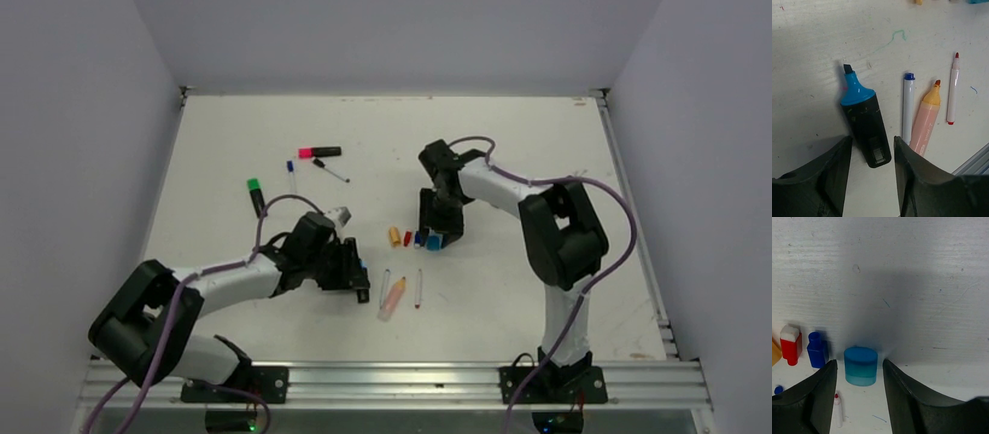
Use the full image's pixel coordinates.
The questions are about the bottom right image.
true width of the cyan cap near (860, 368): 2.5cm
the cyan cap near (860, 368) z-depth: 13.6cm
